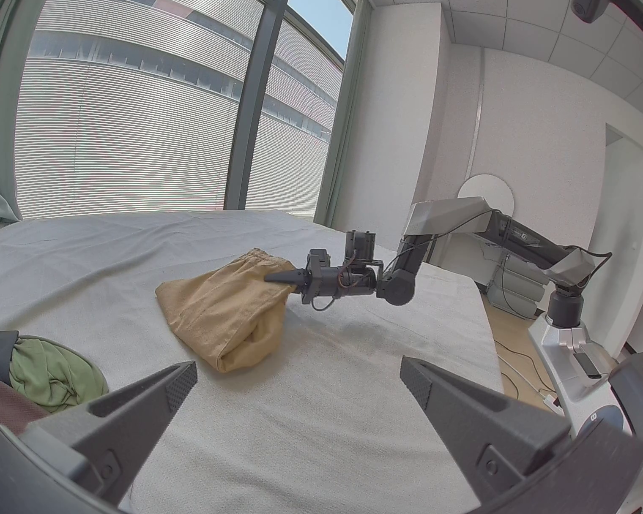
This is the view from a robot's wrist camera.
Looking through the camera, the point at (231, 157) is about 1.36 meters away.
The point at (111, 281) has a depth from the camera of 0.33 meters.
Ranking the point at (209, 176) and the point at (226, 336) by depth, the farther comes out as the point at (209, 176).
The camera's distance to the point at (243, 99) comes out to 1.23 meters.
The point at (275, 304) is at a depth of 0.34 meters.
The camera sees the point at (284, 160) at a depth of 1.68 meters.
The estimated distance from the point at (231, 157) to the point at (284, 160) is 0.47 meters.
